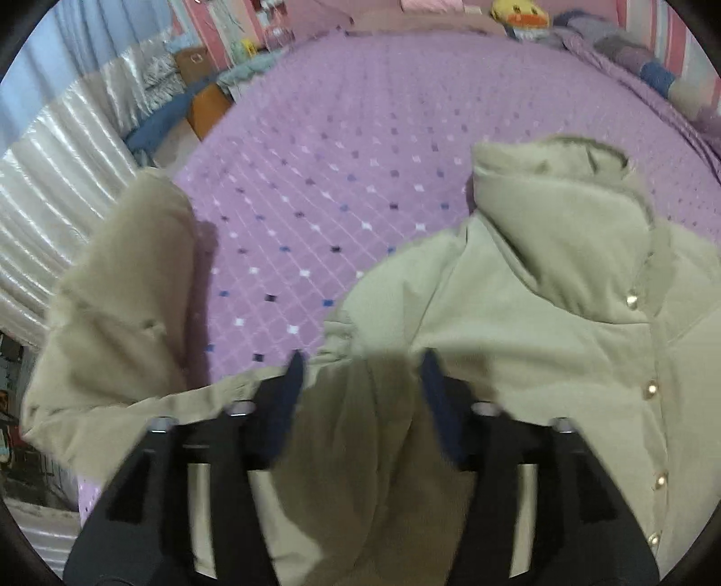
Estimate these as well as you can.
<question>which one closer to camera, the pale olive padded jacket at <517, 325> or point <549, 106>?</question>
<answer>The pale olive padded jacket at <517, 325></answer>
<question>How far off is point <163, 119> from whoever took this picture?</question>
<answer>944 millimeters</answer>
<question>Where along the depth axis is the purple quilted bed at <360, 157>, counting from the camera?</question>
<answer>294 millimeters</answer>
